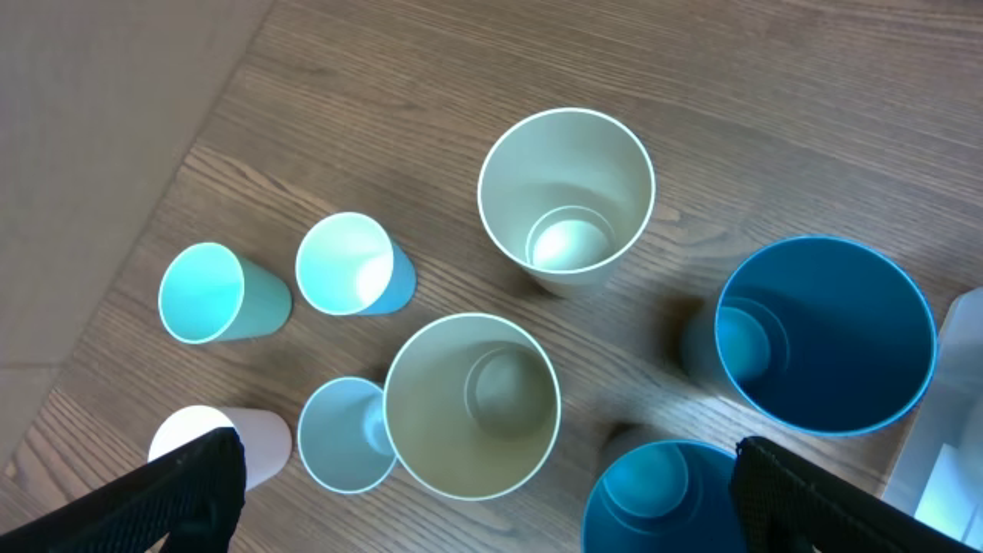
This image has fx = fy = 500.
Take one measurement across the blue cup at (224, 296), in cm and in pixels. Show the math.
Real size ≈ 7.6 cm
Opposite edges: (218, 244), (229, 340)
Size in the image = √((229 - 218)² + (340 - 244)²) = 97 px
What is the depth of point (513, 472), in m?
0.27
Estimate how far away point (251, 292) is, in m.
0.39
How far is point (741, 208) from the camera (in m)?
0.40
